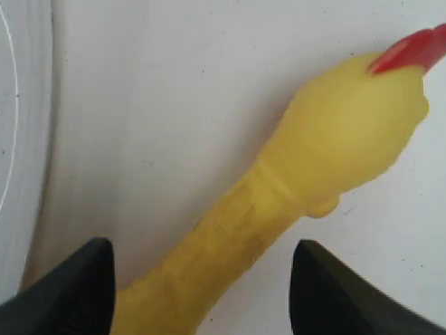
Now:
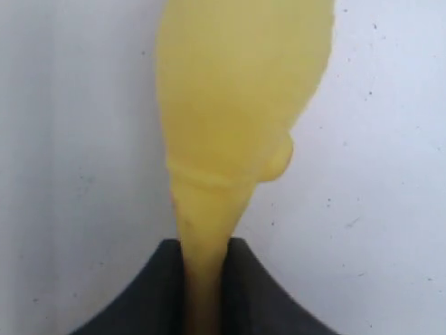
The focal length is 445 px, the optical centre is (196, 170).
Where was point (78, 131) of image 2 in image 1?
[147, 125]
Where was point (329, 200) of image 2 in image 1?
hidden
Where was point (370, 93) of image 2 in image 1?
hidden
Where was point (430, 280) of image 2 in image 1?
[403, 258]
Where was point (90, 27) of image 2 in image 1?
[166, 50]
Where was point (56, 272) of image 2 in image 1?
[115, 233]
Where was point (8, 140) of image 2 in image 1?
[94, 128]
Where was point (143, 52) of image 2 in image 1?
[202, 71]
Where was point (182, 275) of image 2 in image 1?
on the gripper
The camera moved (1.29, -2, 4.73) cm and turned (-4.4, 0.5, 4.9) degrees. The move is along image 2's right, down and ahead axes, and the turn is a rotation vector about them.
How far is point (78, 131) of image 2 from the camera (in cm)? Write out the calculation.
In image 1: (147, 125)
Lens distortion: small
Without the rotation = (147, 125) rotated by (4.4, -0.5, -4.9) degrees = (137, 95)
Shift in x = 137 - 78 = 59 px
Pixels from centre = 137 - 196 = -59 px
Depth = (focal length · move right - pixels from centre · move ahead) / shift = (445 · 1.29 - (-59) · 4.73) / 59 = (574.05 - (-279.07)) / 59 = 853.12 / 59 = 14.5 cm
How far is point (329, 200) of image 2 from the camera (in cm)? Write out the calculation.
In image 1: hidden, so can't triangulate
Depth ≈ 14.0 cm
